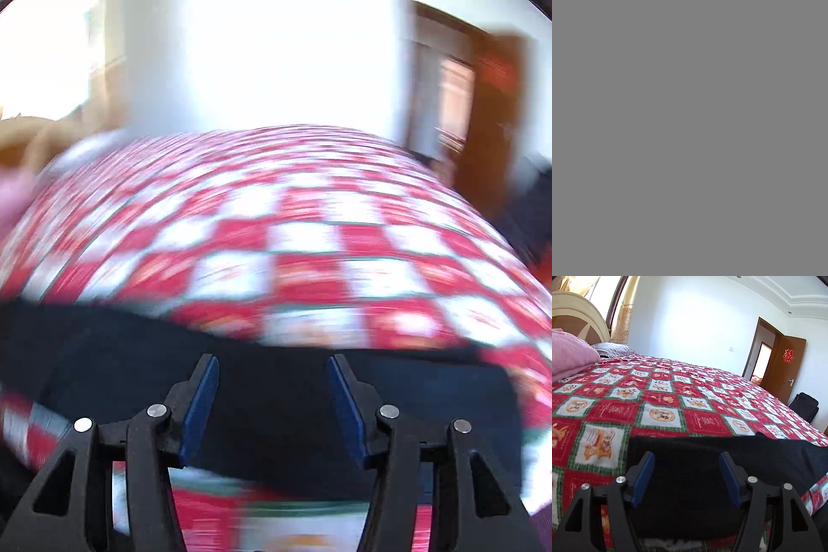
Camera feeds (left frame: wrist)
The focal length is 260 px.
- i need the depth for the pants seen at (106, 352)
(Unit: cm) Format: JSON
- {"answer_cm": 22.5}
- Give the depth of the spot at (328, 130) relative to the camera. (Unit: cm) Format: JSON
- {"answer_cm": 118.5}
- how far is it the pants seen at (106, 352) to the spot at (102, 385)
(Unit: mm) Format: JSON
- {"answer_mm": 39}
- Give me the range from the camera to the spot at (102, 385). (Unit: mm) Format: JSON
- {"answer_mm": 198}
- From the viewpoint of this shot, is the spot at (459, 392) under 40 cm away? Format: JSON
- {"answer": true}
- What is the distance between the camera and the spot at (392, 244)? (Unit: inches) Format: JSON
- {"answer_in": 14.6}
